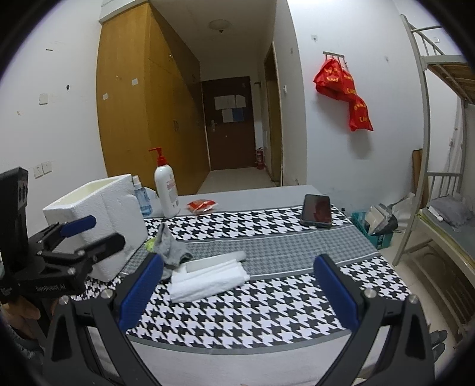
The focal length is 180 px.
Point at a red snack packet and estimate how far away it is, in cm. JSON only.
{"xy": [202, 205], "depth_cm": 49.5}
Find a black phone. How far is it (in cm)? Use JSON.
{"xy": [316, 211], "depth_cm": 42.7}
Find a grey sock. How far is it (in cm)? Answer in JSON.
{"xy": [171, 248], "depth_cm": 30.3}
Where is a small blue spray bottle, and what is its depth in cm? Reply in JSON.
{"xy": [142, 199], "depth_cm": 51.0}
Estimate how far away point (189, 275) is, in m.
0.281
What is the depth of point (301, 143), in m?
1.384
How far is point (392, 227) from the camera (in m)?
1.108
